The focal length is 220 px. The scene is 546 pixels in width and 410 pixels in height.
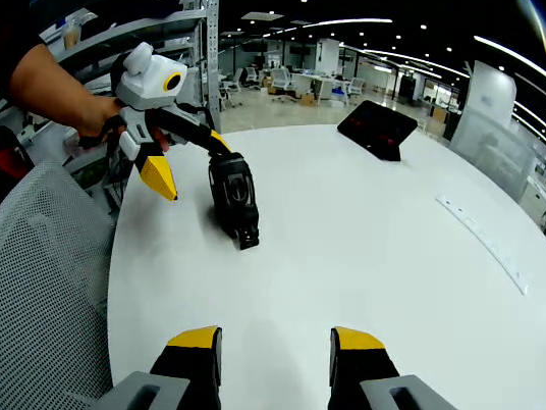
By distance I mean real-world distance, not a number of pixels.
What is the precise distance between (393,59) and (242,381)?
6.998 metres

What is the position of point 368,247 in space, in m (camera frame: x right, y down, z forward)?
(0.121, 0.052, 0.250)

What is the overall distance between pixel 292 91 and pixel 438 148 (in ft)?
13.747

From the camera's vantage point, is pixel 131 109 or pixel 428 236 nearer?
pixel 131 109

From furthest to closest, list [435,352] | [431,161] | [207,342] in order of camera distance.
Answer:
[431,161] → [435,352] → [207,342]

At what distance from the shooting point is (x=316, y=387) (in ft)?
0.408

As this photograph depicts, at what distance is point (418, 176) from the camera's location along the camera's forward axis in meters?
0.405

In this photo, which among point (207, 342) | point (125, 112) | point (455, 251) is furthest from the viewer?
point (455, 251)

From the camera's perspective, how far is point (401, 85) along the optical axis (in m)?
4.511

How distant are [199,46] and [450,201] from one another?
7.063ft

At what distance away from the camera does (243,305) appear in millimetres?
190

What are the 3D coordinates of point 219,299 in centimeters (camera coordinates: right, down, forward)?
(-5.4, 9.3, 19.5)

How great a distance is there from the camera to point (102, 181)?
1.073m

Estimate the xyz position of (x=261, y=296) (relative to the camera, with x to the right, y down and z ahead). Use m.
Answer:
(-0.012, 0.090, 0.199)

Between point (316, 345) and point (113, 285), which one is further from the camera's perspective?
point (113, 285)

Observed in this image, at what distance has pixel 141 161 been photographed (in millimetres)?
191

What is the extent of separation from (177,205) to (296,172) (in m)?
0.217

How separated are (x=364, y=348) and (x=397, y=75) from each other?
672.3cm

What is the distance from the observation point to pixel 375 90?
4820 mm

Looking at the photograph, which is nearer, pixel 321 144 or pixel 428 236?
pixel 428 236

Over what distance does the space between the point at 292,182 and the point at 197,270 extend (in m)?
0.219

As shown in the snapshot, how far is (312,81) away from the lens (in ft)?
12.968

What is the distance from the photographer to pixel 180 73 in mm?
206
